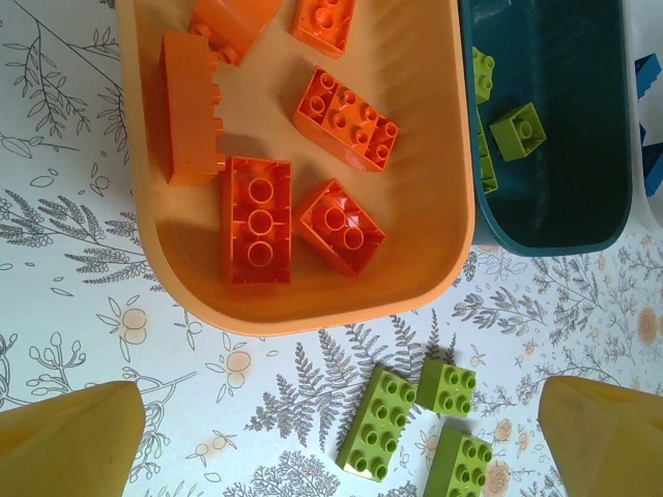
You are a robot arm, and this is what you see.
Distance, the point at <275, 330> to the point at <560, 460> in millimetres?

105

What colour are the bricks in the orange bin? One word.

Orange

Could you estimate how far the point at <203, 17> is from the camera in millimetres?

198

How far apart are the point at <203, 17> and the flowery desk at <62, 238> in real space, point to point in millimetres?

126

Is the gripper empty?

Yes, nothing is held between its fingers.

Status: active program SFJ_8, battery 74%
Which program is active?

Program SFJ_8

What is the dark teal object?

A plastic bin

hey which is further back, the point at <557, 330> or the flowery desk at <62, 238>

point at <557, 330>

